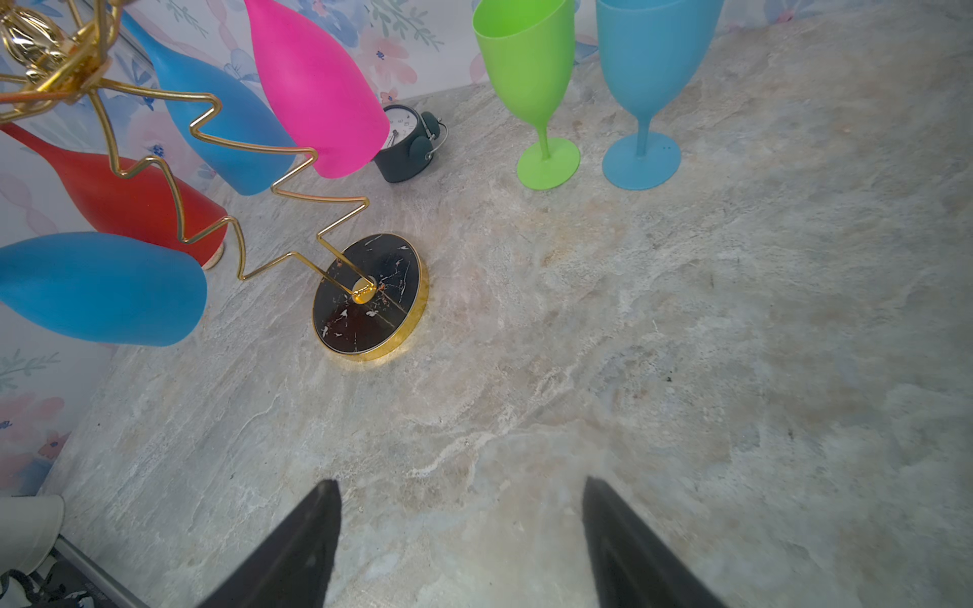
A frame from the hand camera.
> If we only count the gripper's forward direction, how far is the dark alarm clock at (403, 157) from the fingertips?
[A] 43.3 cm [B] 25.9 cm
[A]
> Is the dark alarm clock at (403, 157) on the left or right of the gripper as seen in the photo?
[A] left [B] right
[A]
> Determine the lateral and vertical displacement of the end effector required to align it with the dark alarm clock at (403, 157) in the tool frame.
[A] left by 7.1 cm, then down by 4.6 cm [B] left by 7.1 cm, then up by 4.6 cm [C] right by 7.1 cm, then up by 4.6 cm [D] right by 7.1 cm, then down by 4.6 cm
[B]
